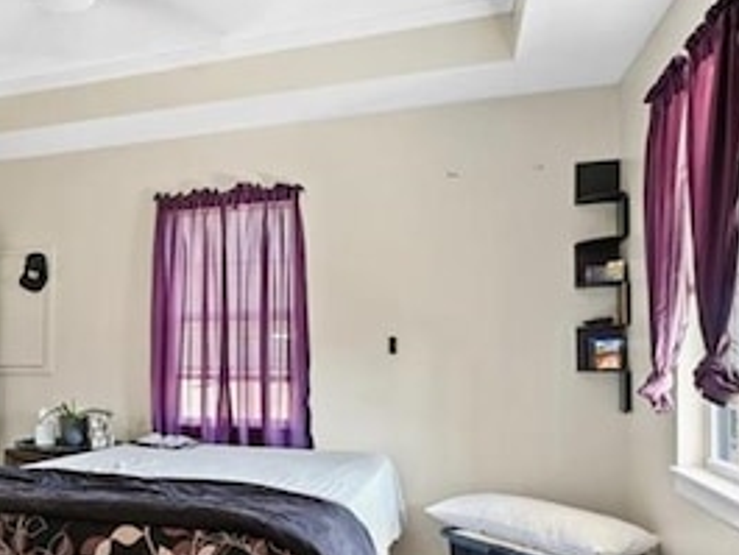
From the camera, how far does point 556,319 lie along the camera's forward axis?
4.33 metres

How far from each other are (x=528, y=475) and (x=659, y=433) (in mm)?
875

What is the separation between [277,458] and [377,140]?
1.86 m

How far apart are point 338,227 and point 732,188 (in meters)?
2.36

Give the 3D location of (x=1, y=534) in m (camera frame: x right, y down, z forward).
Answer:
(-1.13, 0.79, 2.19)

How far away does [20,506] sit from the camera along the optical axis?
2.23 meters

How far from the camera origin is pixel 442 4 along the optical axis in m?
3.95

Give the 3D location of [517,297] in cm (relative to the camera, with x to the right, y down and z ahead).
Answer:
(71, 12, 437)

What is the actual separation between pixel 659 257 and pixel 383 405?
1.67 m

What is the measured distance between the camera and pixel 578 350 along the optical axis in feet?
13.9

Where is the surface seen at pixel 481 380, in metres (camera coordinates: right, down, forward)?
(0.54, 0.56, 4.35)

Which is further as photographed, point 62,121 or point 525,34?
point 62,121

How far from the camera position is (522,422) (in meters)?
4.29

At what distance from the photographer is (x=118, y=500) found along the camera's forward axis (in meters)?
2.30

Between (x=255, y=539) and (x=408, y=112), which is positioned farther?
(x=408, y=112)

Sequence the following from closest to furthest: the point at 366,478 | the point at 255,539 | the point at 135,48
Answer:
the point at 255,539 < the point at 366,478 < the point at 135,48

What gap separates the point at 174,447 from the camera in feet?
13.3

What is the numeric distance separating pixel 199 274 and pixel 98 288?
730 mm

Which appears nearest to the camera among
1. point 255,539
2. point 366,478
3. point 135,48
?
point 255,539

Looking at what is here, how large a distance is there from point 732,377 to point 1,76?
389 centimetres

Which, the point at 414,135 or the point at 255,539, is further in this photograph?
the point at 414,135

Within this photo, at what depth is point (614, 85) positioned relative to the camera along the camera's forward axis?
174 inches

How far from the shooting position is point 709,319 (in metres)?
2.55
